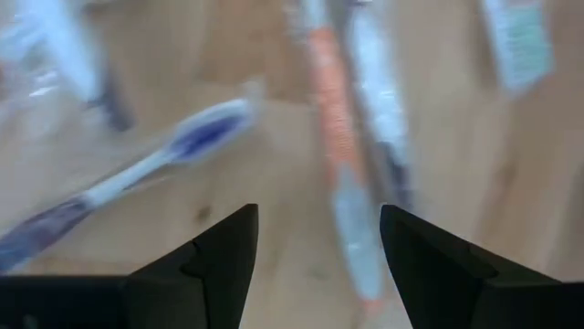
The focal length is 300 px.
Query: Does the spot at (552, 291) lie farther from the camera than the orange toothbrush at (339, 137)?
Result: No.
Query: Estimate the extra distance from the camera to the spot at (550, 122) compared with the spot at (182, 203). Answer in millimetres. Leave out the unit.
Result: 21
Query: Estimate the real-world distance between the blue toothbrush at (138, 178) and the orange toothbrush at (339, 137). Answer in millimetres. Leave out the unit.
Result: 79
Query: How far off is the spot at (480, 218) from the spot at (177, 121) (millimetres)? Leave out the unit.
Result: 138
Query: I need the actual distance from the spot at (179, 51) to the spot at (552, 291), not the on-screen one. Answer in millimetres. Leave out the unit.
Result: 117
Query: I'd like the distance from the camera to the blue toothbrush at (138, 178). Answer in millimetres. Leave out the unit.
Result: 109
Query: what's the real distance the spot at (550, 122) to the spot at (256, 22)
Answer in millimetres. Leave out the unit.
Result: 138
